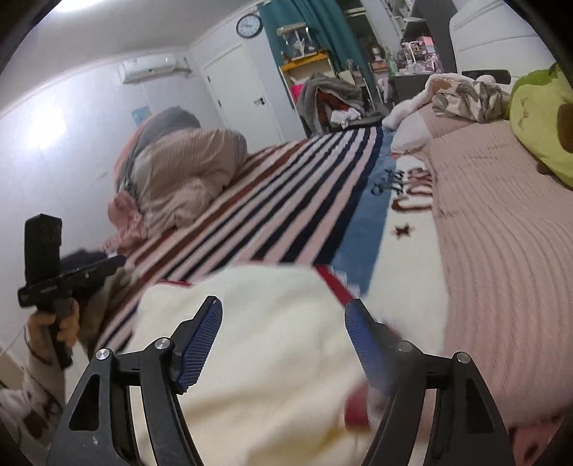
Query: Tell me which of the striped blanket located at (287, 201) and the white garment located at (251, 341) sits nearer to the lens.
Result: The white garment.
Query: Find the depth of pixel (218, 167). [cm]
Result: About 80.6 centimeters.
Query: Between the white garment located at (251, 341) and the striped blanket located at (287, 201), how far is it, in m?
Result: About 0.419 meters.
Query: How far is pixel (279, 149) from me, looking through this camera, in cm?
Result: About 117.6 centimeters.
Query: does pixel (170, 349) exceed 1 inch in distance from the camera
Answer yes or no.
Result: Yes.
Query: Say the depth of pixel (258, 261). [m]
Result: About 0.399 meters.
